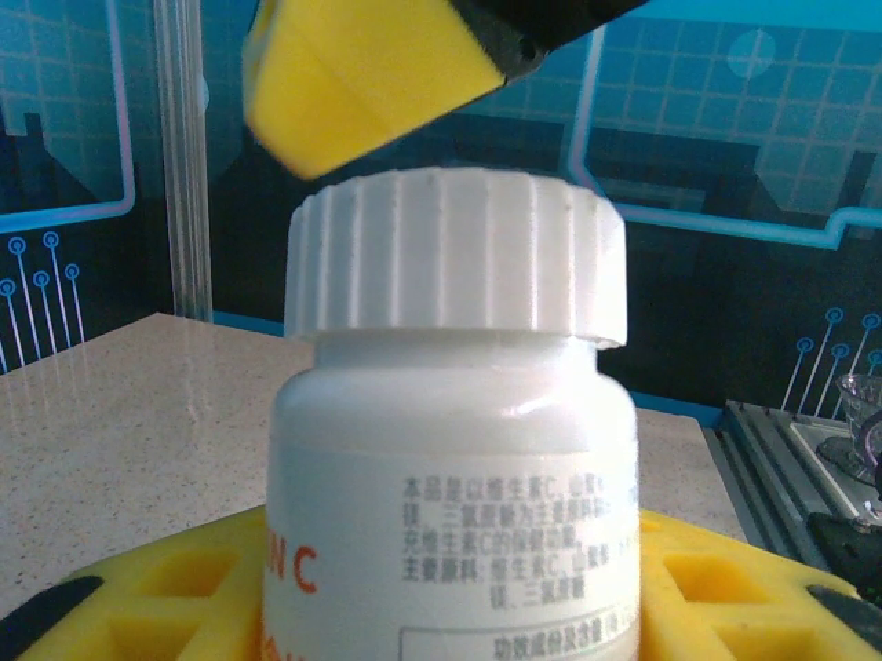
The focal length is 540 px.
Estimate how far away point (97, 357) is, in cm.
59.4
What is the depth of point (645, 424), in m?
0.576
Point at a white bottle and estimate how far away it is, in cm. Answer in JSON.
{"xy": [455, 456], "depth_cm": 4.5}
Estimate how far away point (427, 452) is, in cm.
4.5
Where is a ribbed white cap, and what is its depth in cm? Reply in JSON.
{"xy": [455, 254], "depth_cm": 4.8}
